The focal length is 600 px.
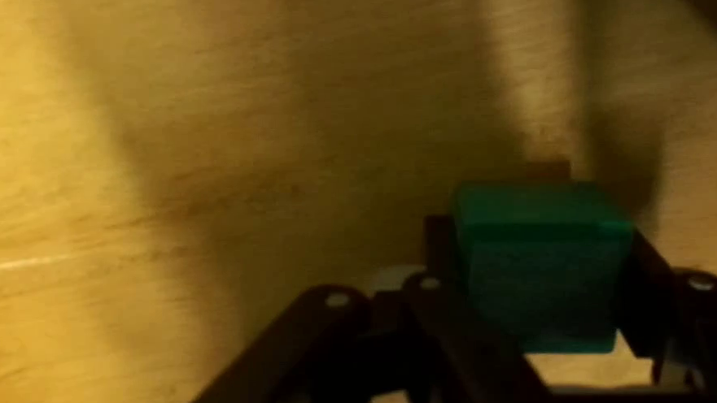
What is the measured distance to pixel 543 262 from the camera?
0.461 feet

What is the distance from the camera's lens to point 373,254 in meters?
0.188

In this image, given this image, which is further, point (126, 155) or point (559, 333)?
point (126, 155)

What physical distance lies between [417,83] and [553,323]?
3.00 inches

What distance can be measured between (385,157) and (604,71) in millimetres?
67

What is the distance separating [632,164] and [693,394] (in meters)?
0.101

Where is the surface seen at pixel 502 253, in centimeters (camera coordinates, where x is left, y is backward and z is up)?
(-3.5, -14.1, -1.2)

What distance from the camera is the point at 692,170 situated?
174mm

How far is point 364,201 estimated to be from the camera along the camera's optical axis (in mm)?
182

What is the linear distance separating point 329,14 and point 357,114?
0.092ft

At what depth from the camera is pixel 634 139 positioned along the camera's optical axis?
17.1 cm

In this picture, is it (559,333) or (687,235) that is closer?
(559,333)

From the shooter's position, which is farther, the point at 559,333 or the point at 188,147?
the point at 188,147

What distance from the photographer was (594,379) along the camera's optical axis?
0.199m

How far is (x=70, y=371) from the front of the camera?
203 mm

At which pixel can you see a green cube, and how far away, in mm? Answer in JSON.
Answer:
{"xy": [544, 213], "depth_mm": 145}

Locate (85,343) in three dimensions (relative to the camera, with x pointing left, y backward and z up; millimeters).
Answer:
(86, -199, -46)

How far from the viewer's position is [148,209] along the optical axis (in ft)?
0.605
